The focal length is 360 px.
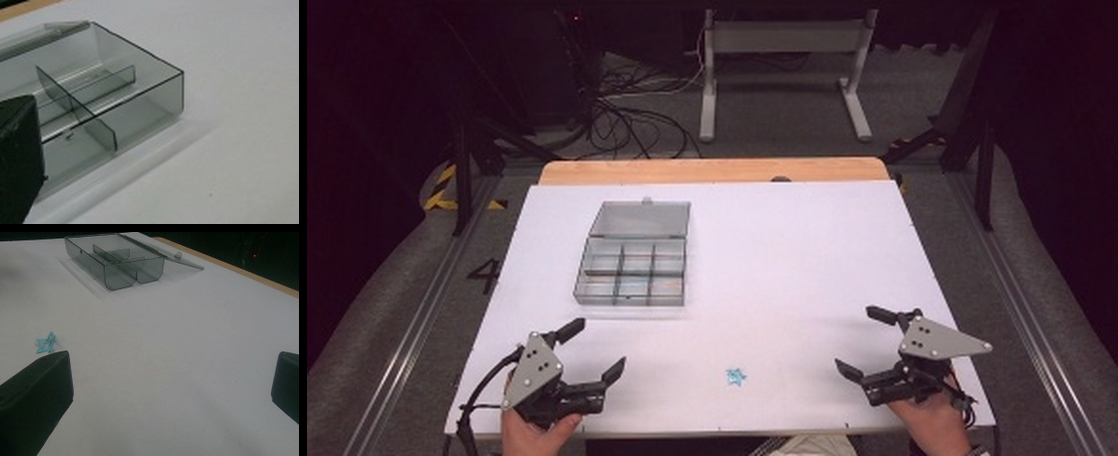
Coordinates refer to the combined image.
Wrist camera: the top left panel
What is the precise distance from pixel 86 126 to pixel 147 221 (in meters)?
0.067

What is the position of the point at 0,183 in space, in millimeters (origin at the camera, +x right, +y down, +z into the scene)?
(-32, 15, 77)

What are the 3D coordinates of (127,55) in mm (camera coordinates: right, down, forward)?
(-18, -46, 301)

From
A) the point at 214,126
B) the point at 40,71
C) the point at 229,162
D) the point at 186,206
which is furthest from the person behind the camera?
the point at 40,71

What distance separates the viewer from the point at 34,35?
41.7 centimetres

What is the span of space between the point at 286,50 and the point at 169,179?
7.92 inches

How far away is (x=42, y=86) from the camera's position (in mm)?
324

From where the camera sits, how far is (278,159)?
236mm

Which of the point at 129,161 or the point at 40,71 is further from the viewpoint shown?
the point at 40,71

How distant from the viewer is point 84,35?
1.083 ft

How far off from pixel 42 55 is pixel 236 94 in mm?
170

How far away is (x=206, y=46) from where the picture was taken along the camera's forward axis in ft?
1.231

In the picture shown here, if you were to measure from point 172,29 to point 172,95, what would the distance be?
0.180 meters

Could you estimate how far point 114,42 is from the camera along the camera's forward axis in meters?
0.308

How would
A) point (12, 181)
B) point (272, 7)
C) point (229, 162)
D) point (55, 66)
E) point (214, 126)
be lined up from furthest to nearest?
point (272, 7), point (55, 66), point (214, 126), point (229, 162), point (12, 181)

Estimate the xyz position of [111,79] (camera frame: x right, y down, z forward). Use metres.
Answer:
(-0.033, -0.028, 0.320)

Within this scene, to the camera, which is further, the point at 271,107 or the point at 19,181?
the point at 271,107

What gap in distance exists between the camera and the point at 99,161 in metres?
0.244

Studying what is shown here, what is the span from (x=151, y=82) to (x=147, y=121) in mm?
45

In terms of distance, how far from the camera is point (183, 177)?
23.1cm

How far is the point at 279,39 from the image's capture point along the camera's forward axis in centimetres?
37.6

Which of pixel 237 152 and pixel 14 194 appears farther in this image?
pixel 237 152
